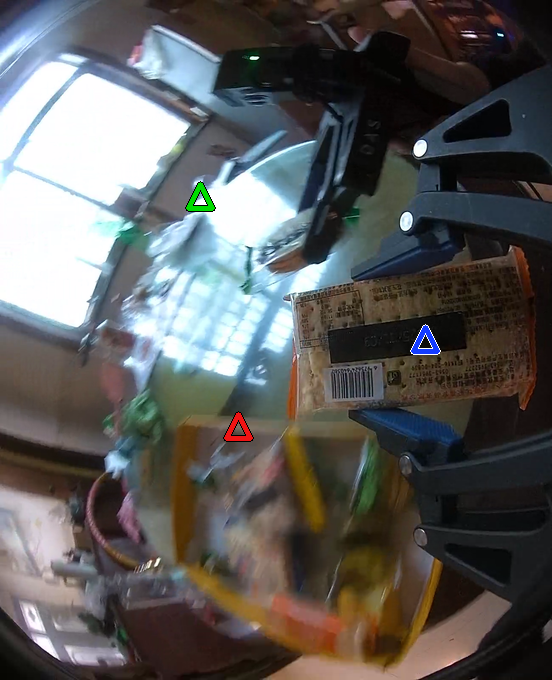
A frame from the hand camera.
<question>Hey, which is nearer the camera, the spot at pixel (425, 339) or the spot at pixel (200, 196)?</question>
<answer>The spot at pixel (425, 339).</answer>
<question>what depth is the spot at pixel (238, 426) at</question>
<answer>0.251 m.</answer>
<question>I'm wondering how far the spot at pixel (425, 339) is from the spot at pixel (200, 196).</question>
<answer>0.893 m.</answer>
